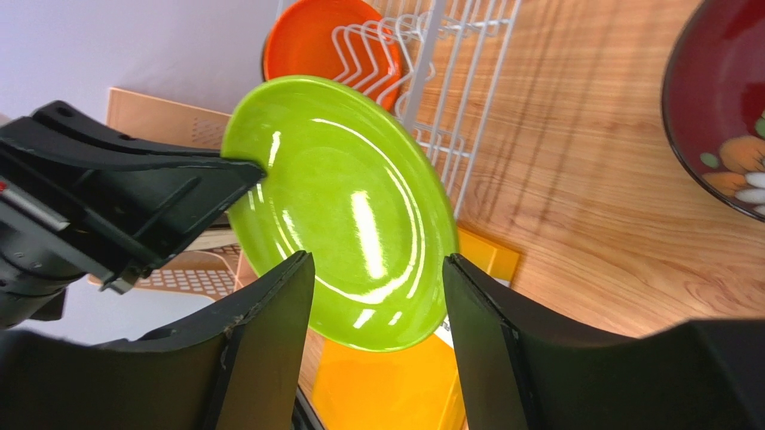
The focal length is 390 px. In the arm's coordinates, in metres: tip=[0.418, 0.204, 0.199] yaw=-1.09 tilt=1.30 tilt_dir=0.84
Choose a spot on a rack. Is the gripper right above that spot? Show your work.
Rack: pixel (463, 20)
Spot straight below the gripper: (592, 277)
Offset right in the image ~ -0.077 m
Offset up in the image ~ 0.248 m
Image right, in the arm's axes = (cos(yaw), sin(yaw)) = (cos(-1.09), sin(-1.09)) = (0.462, -0.887)
Image up, in the arm's axes = (-sin(yaw), cos(yaw)) = (0.887, 0.462)
Move = offset right * image right + offset up * image up = -0.077 * (0.462, -0.887) + 0.248 * (0.887, 0.462) = (0.184, 0.183) m
New position = tip + move = (0.418, 0.204) + (0.184, 0.183) = (0.602, 0.387) m
Distance to move = sqrt(0.184**2 + 0.183**2) = 0.260 m
Lined up (within 0.02 m)? 0.260 >= 0.02, so no
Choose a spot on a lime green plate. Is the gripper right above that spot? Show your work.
Lime green plate: pixel (349, 202)
Spot straight below the gripper: (592, 277)
Offset right in the image ~ -0.045 m
Offset up in the image ~ 0.036 m
Image right, in the arm's axes = (cos(yaw), sin(yaw)) = (cos(-1.09), sin(-1.09)) = (0.462, -0.887)
Image up, in the arm's axes = (-sin(yaw), cos(yaw)) = (0.887, 0.462)
Move = offset right * image right + offset up * image up = -0.045 * (0.462, -0.887) + 0.036 * (0.887, 0.462) = (0.011, 0.057) m
New position = tip + move = (0.418, 0.204) + (0.011, 0.057) = (0.429, 0.261) m
Distance to move = sqrt(0.011**2 + 0.057**2) = 0.058 m
Lined up (within 0.02 m)? 0.058 >= 0.02, so no
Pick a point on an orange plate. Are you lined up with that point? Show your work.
Orange plate: pixel (301, 51)
Spot straight below the gripper: (592, 277)
Offset right in the image ~ -0.209 m
Offset up in the image ~ 0.244 m
Image right, in the arm's axes = (cos(yaw), sin(yaw)) = (cos(-1.09), sin(-1.09)) = (0.462, -0.887)
Image up, in the arm's axes = (-sin(yaw), cos(yaw)) = (0.887, 0.462)
Move = offset right * image right + offset up * image up = -0.209 * (0.462, -0.887) + 0.244 * (0.887, 0.462) = (0.120, 0.298) m
New position = tip + move = (0.418, 0.204) + (0.120, 0.298) = (0.538, 0.502) m
Distance to move = sqrt(0.120**2 + 0.298**2) = 0.321 m
Lined up (within 0.02 m)? 0.321 >= 0.02, so no
